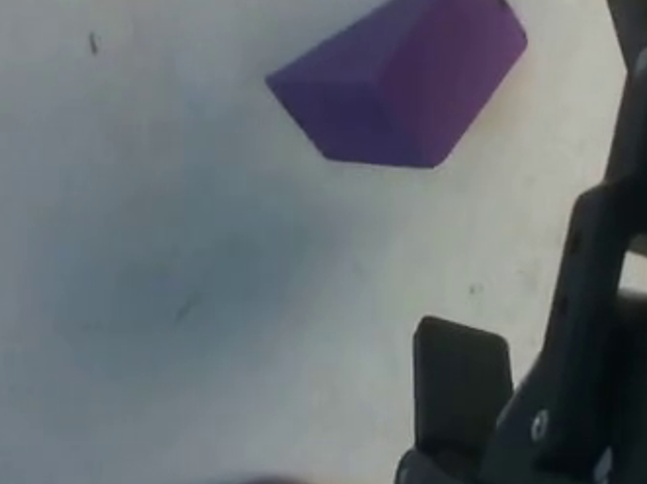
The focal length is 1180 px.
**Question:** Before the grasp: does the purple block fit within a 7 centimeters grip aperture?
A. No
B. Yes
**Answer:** B. Yes

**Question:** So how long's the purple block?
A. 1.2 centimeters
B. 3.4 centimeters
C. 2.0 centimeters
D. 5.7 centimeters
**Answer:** D. 5.7 centimeters

